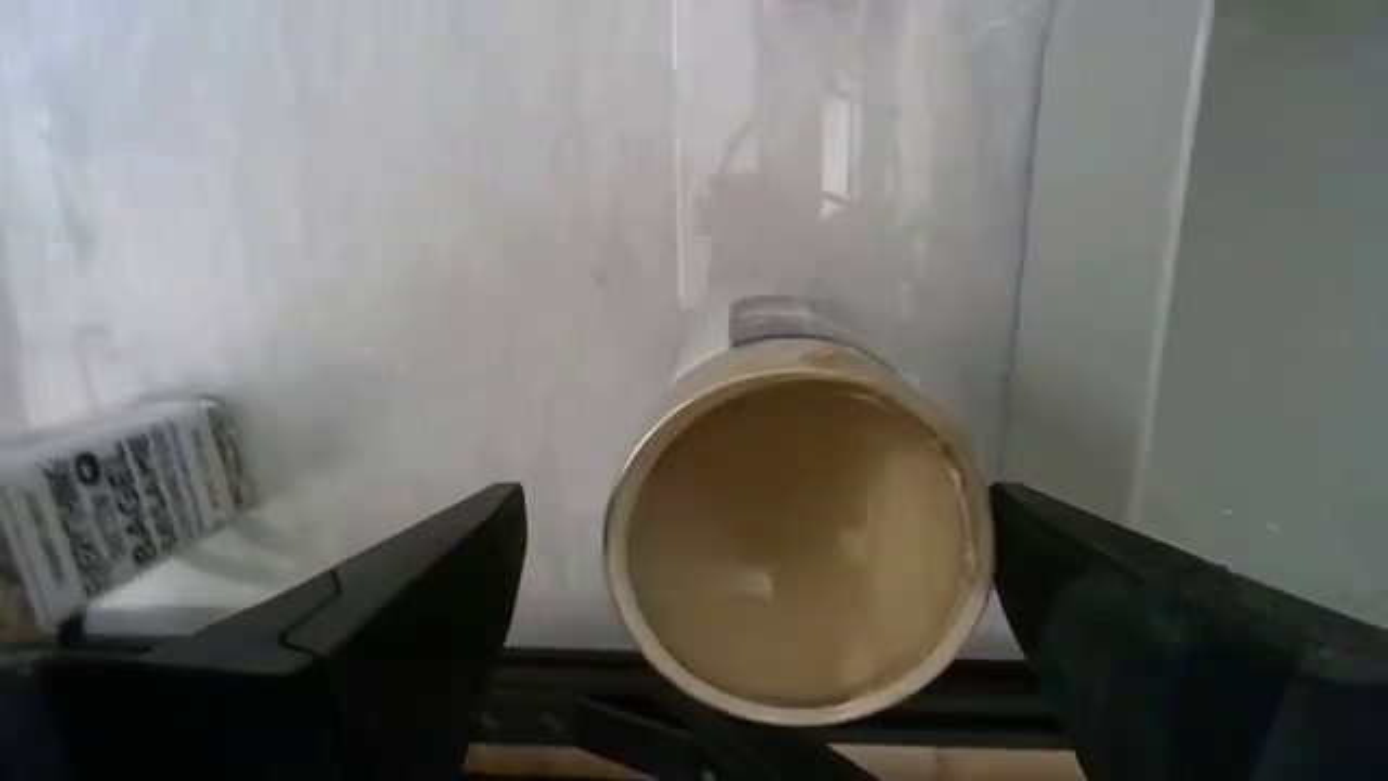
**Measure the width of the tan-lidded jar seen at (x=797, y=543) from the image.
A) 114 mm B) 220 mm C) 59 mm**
C

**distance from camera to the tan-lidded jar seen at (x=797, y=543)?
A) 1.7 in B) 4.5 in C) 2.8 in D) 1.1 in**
B

